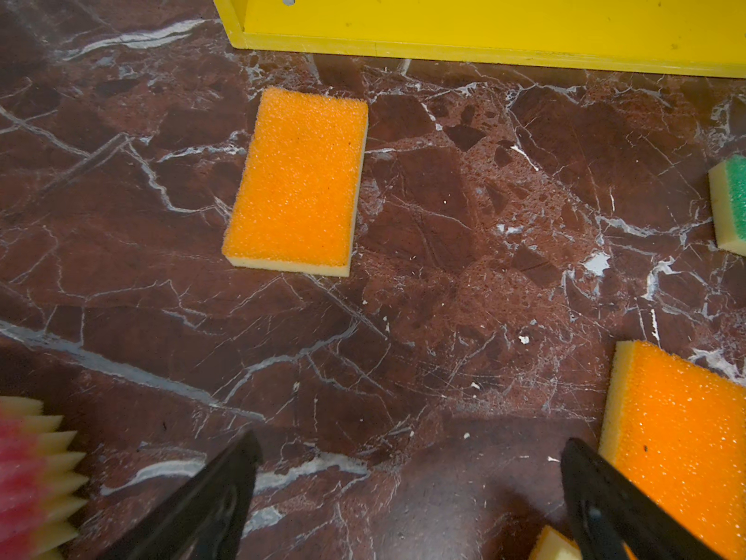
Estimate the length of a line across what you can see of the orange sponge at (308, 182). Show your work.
Real span ≈ 6.9 cm
Edges: (243, 175), (359, 189)
Apparent span = √((359 − 243)² + (189 − 175)²) = 117 px
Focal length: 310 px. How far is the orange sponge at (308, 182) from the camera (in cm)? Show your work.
Distance = focal length × real span / apparent span = 310 × 6.9 / 117 = 18.3 cm
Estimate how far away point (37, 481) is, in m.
0.132
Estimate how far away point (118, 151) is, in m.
0.207
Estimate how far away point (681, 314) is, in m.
0.213
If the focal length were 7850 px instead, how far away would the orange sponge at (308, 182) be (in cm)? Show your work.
Distance = focal length × real span / apparent span = 7850 × 6.9 / 117 = 462.9 cm
